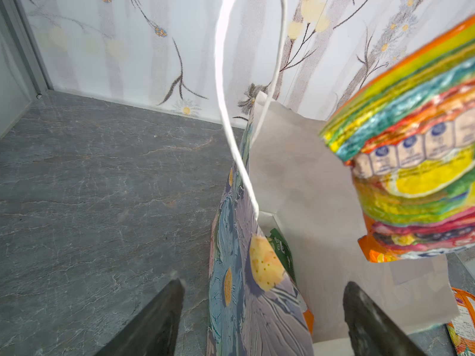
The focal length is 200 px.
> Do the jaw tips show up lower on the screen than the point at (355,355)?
No.
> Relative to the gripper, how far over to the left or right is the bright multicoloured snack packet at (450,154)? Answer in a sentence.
The off-center distance of the bright multicoloured snack packet at (450,154) from the gripper centerline is 6.5 cm to the right.
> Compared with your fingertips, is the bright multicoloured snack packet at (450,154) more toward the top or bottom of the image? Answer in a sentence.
The bright multicoloured snack packet at (450,154) is closer to the top edge than the fingertips.
